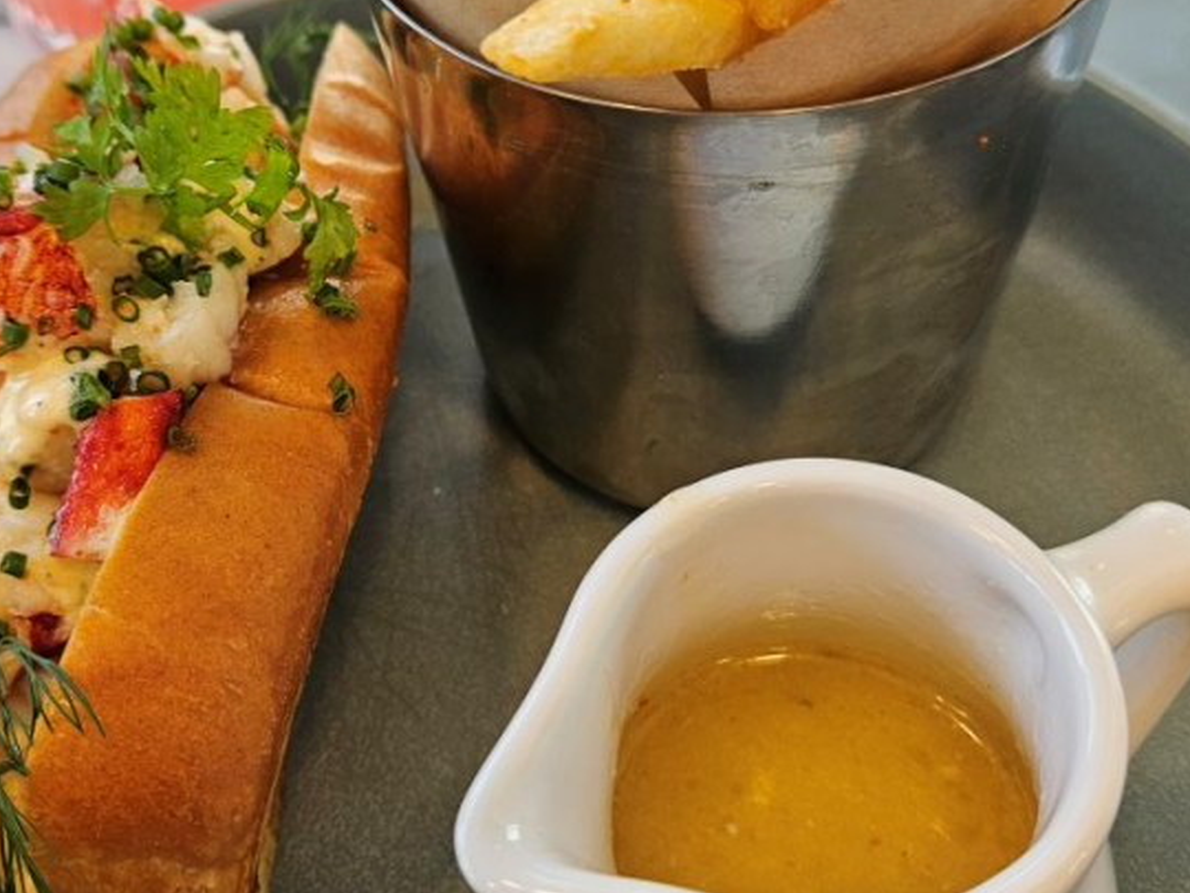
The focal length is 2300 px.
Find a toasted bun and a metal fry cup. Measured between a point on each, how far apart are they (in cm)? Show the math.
Toasted bun: pixel (133, 636), depth ≈ 25.3 cm
Metal fry cup: pixel (726, 250), depth ≈ 26.3 cm
Gap across the image ≈ 7.9 cm
Depth gap = 26.3 - 25.3 = 1.0 cm
Distance = √(gap across the image² + depth gap²) = √(7.9² + 1.0²) = 8.0 cm
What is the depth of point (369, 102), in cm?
32.7
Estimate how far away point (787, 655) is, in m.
0.25
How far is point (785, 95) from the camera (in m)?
0.25
